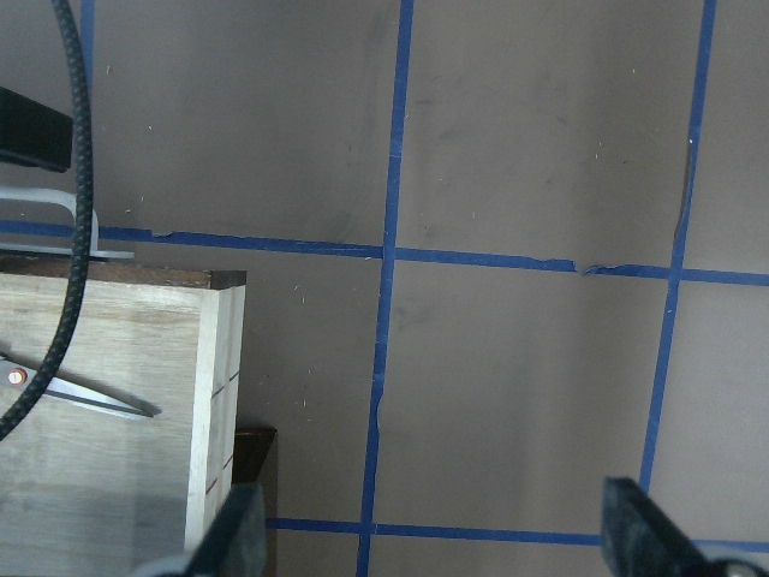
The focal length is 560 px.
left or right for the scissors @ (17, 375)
Pretty sure it's left.
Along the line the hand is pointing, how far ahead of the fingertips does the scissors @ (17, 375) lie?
Estimated 17 centimeters.
